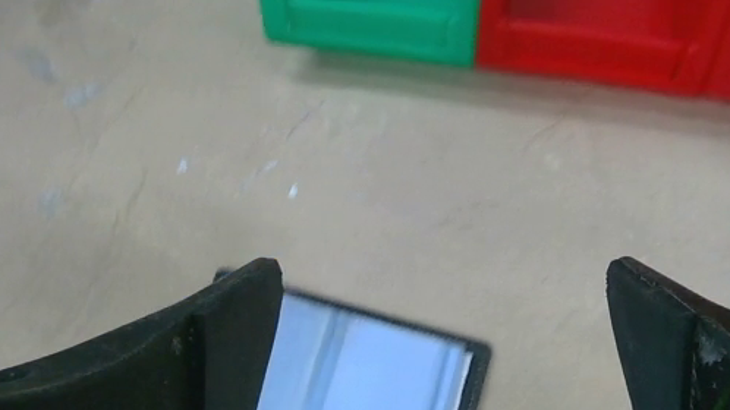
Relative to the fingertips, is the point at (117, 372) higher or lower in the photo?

lower

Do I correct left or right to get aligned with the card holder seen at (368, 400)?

left

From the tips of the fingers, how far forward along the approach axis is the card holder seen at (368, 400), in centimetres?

around 2.9 centimetres

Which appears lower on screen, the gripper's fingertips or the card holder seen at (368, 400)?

the card holder seen at (368, 400)

